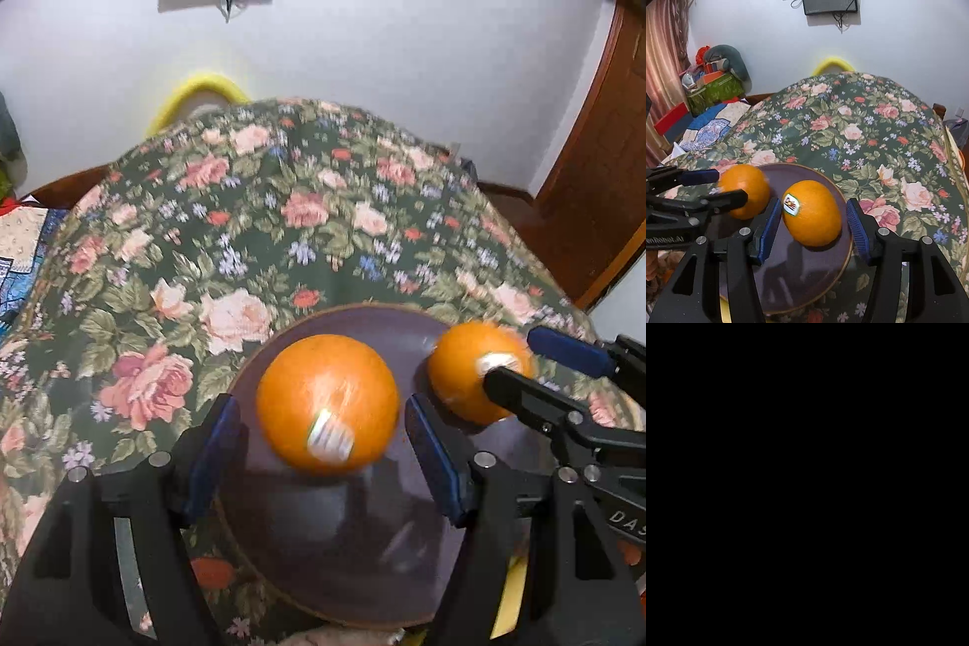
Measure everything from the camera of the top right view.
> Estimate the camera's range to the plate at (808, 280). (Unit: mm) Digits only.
111
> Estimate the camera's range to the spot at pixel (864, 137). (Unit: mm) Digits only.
274
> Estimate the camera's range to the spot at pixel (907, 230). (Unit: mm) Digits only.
134
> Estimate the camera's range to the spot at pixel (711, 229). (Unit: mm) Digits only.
164
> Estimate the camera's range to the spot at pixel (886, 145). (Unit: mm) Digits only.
245
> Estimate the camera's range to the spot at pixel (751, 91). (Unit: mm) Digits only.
1489
